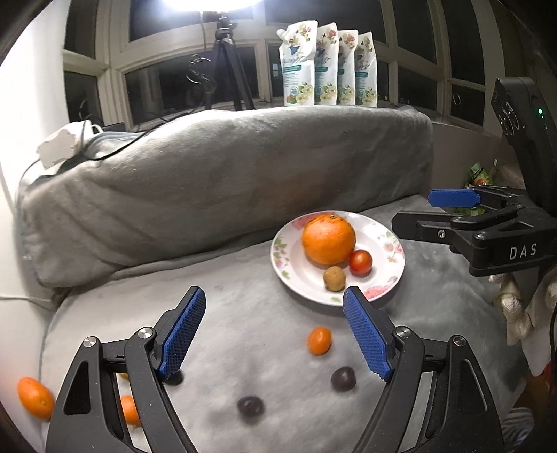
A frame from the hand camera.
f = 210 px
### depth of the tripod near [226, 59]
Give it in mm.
Estimated at 279 millimeters.

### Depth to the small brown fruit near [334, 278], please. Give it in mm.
It's roughly 239 millimeters from the lens.

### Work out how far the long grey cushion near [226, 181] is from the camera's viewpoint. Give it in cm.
I'd estimate 26.2 centimeters.

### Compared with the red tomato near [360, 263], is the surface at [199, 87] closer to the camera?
no

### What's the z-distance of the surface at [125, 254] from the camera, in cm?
The surface at [125, 254] sits about 27.4 centimeters away.

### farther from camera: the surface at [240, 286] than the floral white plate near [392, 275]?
yes

